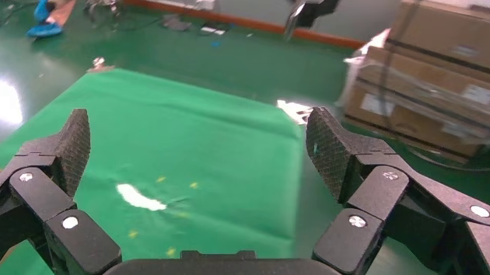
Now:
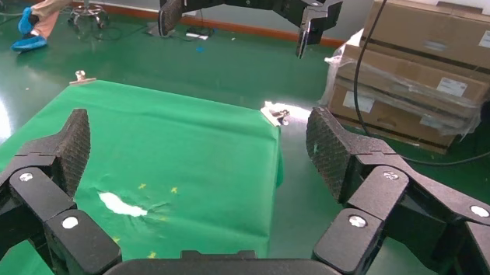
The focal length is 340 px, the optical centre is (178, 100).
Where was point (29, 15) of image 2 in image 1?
[46, 2]
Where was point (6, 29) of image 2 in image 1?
[22, 15]
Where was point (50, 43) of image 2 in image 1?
[65, 30]
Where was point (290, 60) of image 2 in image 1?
[307, 60]
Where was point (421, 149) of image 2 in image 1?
[441, 157]
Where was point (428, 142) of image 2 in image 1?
[449, 151]
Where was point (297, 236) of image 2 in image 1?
[308, 239]
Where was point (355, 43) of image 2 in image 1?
[379, 45]
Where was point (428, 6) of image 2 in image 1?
[460, 9]
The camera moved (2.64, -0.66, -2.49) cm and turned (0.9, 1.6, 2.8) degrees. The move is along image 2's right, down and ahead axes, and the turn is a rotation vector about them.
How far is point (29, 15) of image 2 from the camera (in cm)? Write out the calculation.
Match in image 1: (46, 2)
Lens distortion: small
Without the rotation = (46, 2) rotated by (-0.9, -1.6, -2.8) degrees = (31, 13)
Parallax in x = 31 − 29 = 2 px, too small to triangulate
Depth by eye ≈ 290.2 cm
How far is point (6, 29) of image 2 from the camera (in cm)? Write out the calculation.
Match in image 1: (22, 15)
Lens distortion: small
Without the rotation = (22, 15) rotated by (-0.9, -1.6, -2.8) degrees = (7, 28)
Parallax in x = 7 − 6 = 1 px, too small to triangulate
Depth by eye ≈ 314.8 cm
